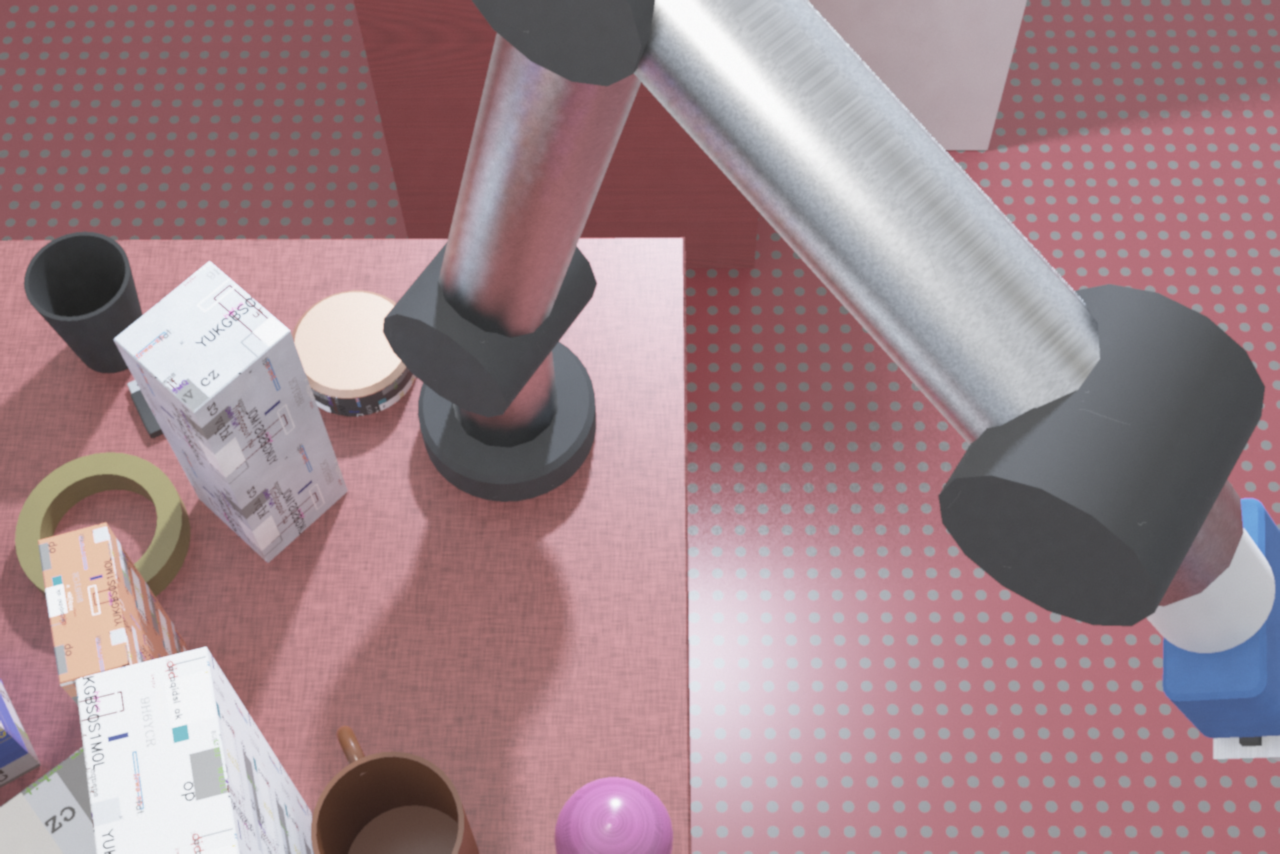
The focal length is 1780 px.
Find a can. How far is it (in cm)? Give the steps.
Position in the image: (350, 354)
Endpoints: (337, 294), (369, 414)
Size in pixels = sqrt((369 - 337)^2 + (414 - 294)^2) = 124 px
Actual size: about 8.8 cm
Depth = focal length * actual size / size in pixels = 1780 * 8.8 / 124 = 126.3 cm
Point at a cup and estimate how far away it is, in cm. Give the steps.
Position in the image: (83, 289)
Endpoints: (57, 333), (130, 267)
Size in pixels = sqrt((130 - 57)^2 + (333 - 267)^2) = 98 px
Actual size: about 6.9 cm
Depth = focal length * actual size / size in pixels = 1780 * 6.9 / 98 = 125.3 cm
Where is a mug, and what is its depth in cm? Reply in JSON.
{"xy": [389, 807], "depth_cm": 108.5}
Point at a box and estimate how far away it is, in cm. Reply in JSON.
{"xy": [235, 409], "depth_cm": 101.9}
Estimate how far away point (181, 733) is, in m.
0.823
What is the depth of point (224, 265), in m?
1.282
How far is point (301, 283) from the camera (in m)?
1.274
